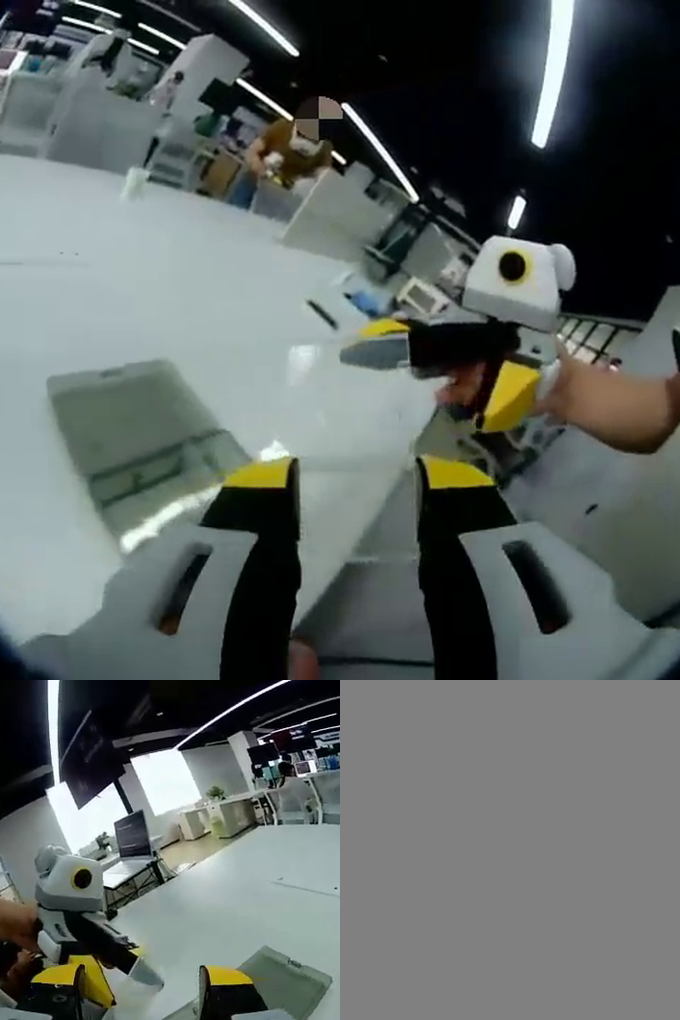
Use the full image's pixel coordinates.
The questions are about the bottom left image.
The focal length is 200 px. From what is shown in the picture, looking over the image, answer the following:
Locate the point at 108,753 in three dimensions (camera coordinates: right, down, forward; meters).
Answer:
(-0.236, -0.408, 0.749)

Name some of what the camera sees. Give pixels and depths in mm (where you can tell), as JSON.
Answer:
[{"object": "table", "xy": [311, 921]}, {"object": "divider", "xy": [148, 976], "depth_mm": 144}]

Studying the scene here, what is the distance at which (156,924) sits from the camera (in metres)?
0.612

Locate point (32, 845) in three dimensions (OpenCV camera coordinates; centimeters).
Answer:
(-269.3, -17.3, 336.3)

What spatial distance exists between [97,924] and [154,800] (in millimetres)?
4632

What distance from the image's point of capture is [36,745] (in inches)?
91.30

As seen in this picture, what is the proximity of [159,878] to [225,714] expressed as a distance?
426.2 cm

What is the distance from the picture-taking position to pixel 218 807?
3946mm

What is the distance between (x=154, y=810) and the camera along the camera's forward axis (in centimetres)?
466.8

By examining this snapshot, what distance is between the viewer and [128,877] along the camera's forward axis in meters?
0.871

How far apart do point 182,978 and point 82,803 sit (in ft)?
3.493

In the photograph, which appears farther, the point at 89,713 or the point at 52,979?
the point at 89,713

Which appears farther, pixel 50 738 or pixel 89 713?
pixel 50 738

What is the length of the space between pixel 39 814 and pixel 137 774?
2.372m

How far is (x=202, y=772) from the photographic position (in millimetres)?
5114

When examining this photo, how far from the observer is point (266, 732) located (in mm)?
4993

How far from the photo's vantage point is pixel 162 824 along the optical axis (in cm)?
474.4

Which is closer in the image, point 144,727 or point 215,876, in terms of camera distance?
point 215,876
